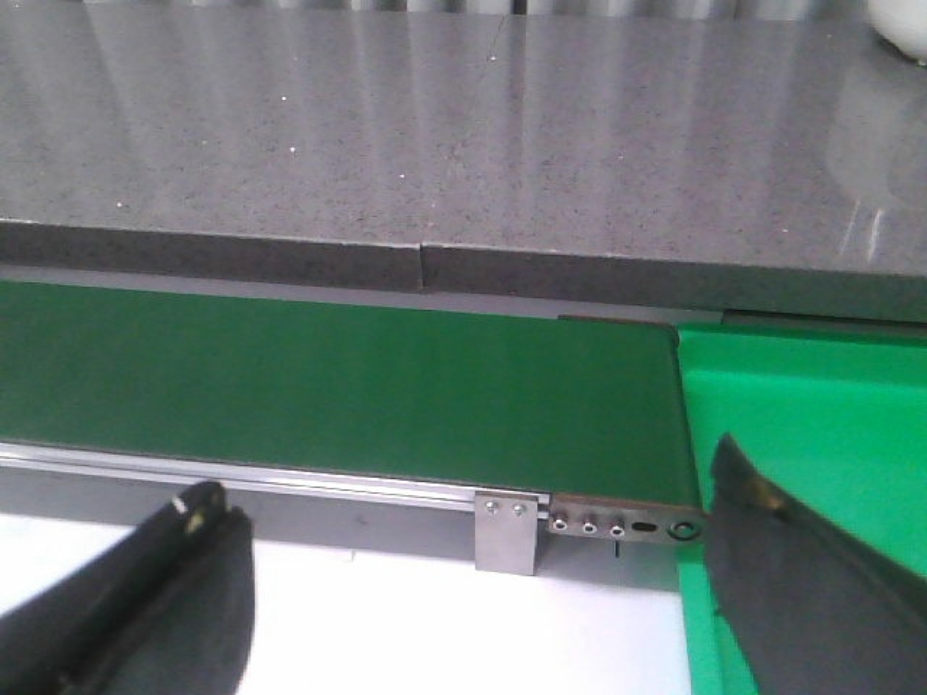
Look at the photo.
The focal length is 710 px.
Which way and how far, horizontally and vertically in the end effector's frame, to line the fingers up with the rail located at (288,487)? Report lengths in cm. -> left: 9.8 centimeters / down: 14.7 centimeters
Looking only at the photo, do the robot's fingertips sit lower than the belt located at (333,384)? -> yes
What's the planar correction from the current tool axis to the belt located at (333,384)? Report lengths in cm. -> left: 8.2 centimeters / down: 11.4 centimeters
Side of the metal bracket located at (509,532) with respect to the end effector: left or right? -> right
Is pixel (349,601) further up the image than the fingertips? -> no
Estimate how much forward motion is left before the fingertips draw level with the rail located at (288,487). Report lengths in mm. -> ~238 millimeters
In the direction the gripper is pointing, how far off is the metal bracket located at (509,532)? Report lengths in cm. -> ~22.8 centimeters
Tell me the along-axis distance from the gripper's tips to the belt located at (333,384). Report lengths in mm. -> ~301 millimeters
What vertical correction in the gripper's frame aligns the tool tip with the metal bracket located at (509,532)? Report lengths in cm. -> down: 16.8 centimeters
